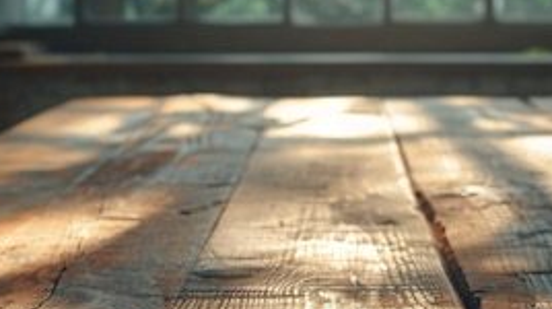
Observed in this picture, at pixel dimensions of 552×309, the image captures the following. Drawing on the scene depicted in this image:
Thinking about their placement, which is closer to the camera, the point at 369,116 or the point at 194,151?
the point at 194,151

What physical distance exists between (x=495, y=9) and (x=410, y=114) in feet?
8.85

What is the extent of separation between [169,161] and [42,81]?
10.1 ft

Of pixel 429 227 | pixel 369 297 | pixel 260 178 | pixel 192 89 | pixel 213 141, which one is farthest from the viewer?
pixel 192 89

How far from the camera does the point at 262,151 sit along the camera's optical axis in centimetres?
216

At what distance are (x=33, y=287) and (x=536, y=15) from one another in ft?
14.1

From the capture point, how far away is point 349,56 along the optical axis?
5137mm

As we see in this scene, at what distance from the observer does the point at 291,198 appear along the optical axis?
1.69 meters

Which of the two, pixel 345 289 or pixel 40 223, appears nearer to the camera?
pixel 345 289

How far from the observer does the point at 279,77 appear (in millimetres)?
5042

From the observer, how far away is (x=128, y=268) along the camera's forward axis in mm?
1277

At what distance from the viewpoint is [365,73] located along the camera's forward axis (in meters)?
5.03

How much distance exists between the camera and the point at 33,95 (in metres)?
5.08

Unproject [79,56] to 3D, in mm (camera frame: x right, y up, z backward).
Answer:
(-708, 352, -5163)

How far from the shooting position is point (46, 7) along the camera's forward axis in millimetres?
5397

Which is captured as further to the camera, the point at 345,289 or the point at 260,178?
the point at 260,178

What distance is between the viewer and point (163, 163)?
2039 millimetres

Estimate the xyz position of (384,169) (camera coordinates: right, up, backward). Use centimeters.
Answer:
(15, -2, -195)

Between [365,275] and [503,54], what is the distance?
4.09 m

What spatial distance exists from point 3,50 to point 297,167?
129 inches

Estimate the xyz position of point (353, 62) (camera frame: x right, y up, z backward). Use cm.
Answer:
(27, 32, -499)

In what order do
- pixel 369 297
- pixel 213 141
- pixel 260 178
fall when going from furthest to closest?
pixel 213 141, pixel 260 178, pixel 369 297

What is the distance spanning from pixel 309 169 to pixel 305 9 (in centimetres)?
345
